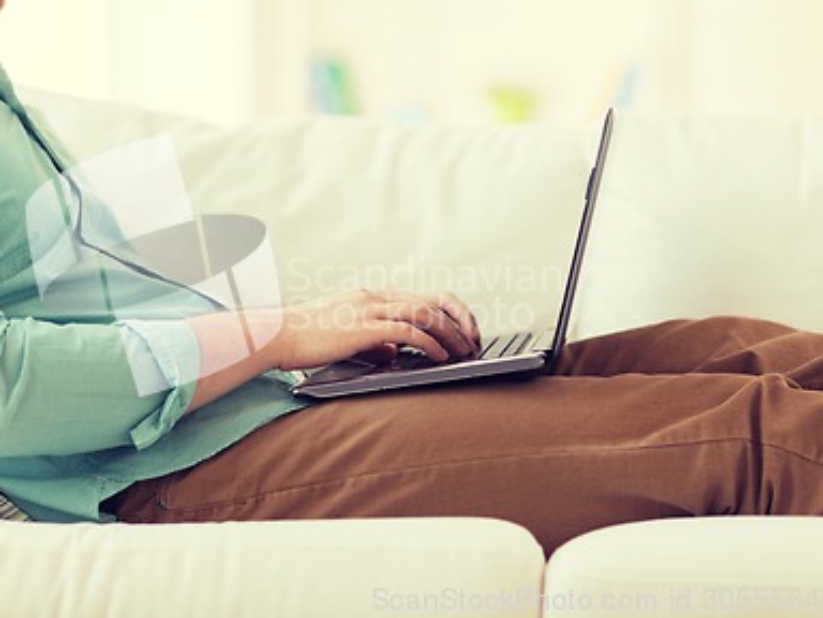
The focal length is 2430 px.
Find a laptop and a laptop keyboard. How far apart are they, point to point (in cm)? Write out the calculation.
Laptop: pixel (494, 350), depth ≈ 224.1 cm
Laptop keyboard: pixel (485, 350), depth ≈ 227.0 cm
Gap across the image ≈ 0.6 cm
Depth gap = 227.0 − 224.1 = 2.9 cm
Distance = √(gap across the image² + depth gap²) = √(0.6² + 2.9²) = 3.0 cm
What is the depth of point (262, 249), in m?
2.572
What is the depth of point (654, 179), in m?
2.573
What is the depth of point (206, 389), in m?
2.062
